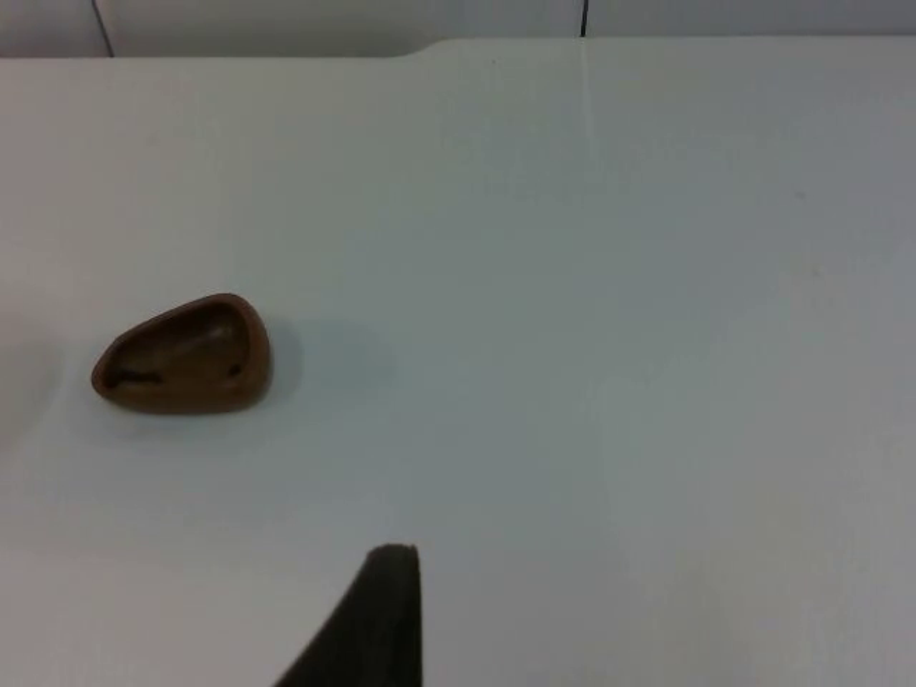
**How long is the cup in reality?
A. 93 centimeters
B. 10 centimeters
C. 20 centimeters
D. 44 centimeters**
B.

